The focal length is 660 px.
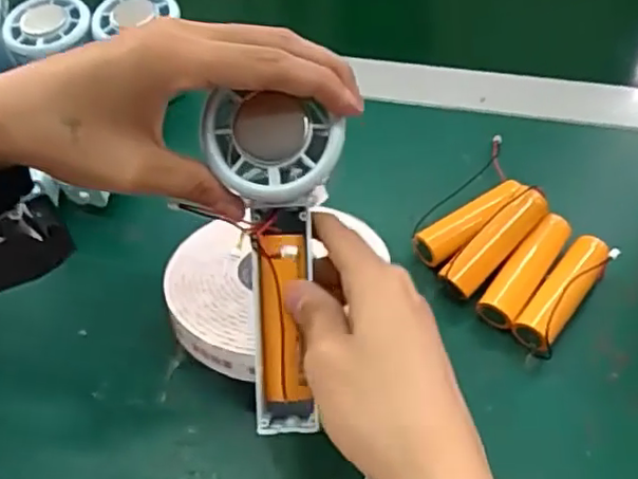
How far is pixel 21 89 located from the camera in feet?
0.815

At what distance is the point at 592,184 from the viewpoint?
41.7 centimetres

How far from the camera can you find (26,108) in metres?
0.246

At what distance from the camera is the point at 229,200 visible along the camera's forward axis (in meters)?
0.275

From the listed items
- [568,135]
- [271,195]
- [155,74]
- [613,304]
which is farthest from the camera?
[568,135]

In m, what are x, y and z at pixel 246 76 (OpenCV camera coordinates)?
(-0.027, -0.060, 0.244)

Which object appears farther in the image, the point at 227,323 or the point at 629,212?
the point at 629,212

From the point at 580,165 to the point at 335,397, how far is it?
28.0cm

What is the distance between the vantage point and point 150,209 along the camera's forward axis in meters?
0.426

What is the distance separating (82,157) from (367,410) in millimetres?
139

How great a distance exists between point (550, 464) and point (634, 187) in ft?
0.611

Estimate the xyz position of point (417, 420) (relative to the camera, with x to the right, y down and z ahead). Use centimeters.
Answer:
(3.2, 5.8, 21.3)

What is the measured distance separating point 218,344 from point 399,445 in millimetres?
127

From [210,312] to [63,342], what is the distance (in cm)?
10.3

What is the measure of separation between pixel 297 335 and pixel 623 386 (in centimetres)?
18.5

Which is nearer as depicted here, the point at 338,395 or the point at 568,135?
the point at 338,395

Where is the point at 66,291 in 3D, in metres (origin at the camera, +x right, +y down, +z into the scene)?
(-0.150, 0.031, 0.395)

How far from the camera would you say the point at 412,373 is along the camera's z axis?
8.75 inches

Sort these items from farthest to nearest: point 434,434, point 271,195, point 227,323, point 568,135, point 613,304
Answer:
point 568,135 → point 613,304 → point 227,323 → point 271,195 → point 434,434

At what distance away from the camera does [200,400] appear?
1.166 feet

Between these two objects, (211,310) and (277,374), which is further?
(211,310)

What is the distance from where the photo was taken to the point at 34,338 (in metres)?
0.374

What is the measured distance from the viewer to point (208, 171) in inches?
10.55
